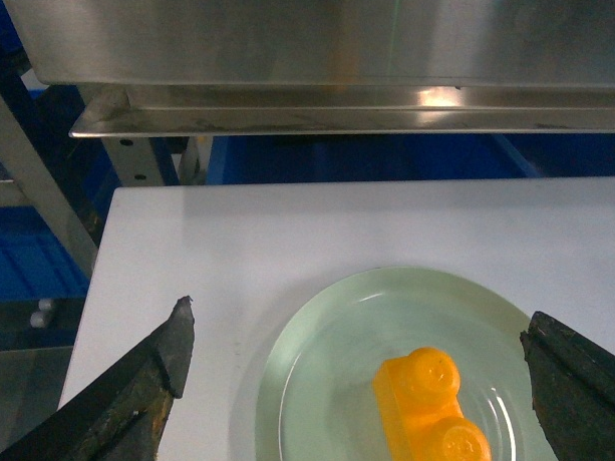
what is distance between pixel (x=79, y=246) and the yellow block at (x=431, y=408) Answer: ~46.9 cm
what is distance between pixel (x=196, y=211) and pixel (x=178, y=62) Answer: ~12.1 cm
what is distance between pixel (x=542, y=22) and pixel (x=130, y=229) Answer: ~28.5 cm
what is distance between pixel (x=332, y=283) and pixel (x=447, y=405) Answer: ~11.4 cm
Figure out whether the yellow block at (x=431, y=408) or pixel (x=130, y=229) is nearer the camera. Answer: the yellow block at (x=431, y=408)
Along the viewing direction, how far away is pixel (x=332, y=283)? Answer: ~27.0 cm
